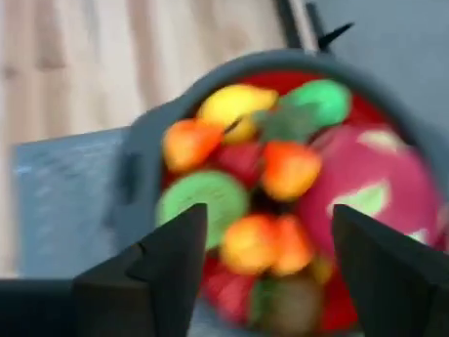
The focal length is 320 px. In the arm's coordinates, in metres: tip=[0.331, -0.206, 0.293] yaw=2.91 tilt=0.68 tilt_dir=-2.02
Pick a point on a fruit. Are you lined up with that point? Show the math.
Fruit: at (211, 187)
Where the gripper would land if it went straight down: (238, 233)
Offset right in the image ≈ -0.015 m
Offset up in the image ≈ 0.027 m
Image right, in the arm's axes = (cos(yaw), sin(yaw)) = (cos(2.91), sin(2.91)) = (-0.973, 0.230)
Image up, in the arm's axes = (-sin(yaw), cos(yaw)) = (-0.230, -0.973)
Move = offset right * image right + offset up * image up = -0.015 * (-0.973, 0.230) + 0.027 * (-0.230, -0.973) = (0.008, -0.030) m
Goal = tip + move = (0.331, -0.206) + (0.008, -0.030) = (0.339, -0.236) m
Length of the move = sqrt(0.008^2 + (-0.030)^2) = 0.031 m
Lined up (within 0.02 m)? 0.031 >= 0.02, so no
